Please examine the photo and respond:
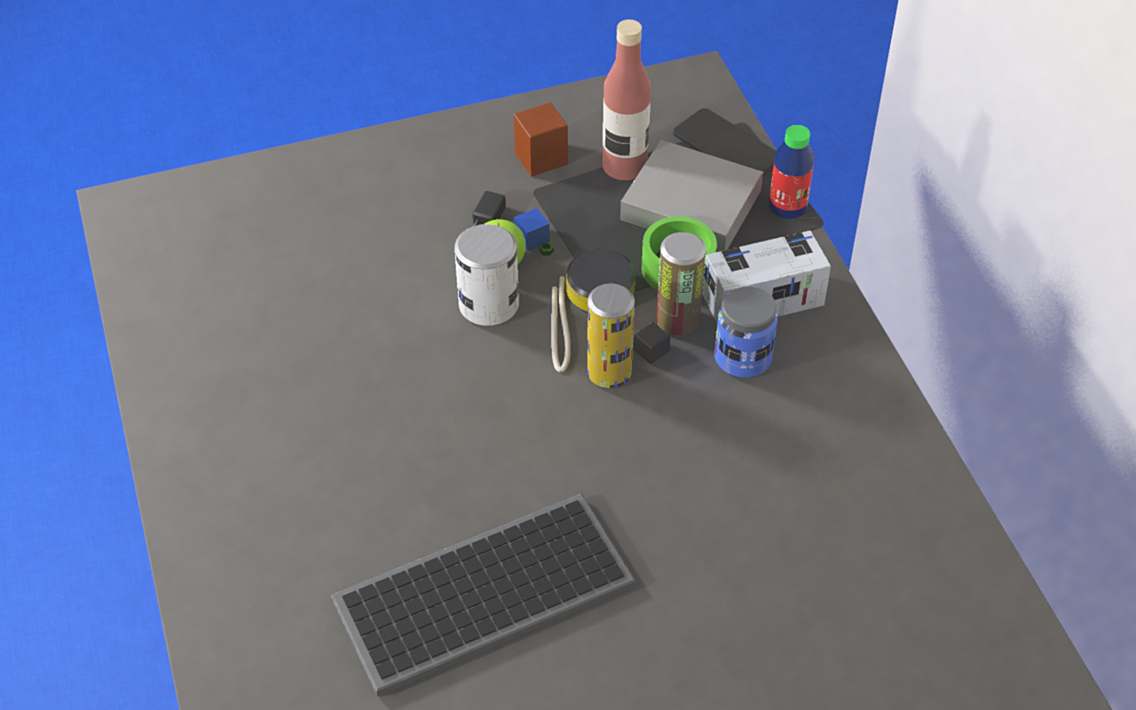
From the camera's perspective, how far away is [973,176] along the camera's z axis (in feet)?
7.764

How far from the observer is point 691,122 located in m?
2.286

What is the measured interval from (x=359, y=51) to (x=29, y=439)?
1.206 m

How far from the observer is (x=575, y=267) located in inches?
81.67

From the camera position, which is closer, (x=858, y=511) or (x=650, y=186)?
(x=858, y=511)

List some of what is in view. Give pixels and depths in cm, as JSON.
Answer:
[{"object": "jar", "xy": [745, 332], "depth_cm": 194.2}, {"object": "bottle", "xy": [792, 174], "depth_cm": 211.9}]

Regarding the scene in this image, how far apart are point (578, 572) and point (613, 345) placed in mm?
278

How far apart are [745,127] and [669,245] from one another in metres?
0.396

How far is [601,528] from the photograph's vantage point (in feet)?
6.069

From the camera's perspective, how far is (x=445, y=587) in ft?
5.895

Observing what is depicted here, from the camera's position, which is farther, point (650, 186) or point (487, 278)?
point (650, 186)

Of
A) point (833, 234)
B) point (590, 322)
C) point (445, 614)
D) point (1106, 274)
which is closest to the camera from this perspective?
point (445, 614)

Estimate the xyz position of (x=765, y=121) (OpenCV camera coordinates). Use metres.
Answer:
(0.424, -0.502, 3.600)

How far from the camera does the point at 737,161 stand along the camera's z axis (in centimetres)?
223.7

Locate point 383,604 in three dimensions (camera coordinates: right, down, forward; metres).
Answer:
(-0.196, 0.266, 1.787)

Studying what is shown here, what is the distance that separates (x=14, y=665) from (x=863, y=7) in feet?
7.655

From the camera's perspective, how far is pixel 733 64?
3721 millimetres

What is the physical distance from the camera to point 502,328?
2059 mm
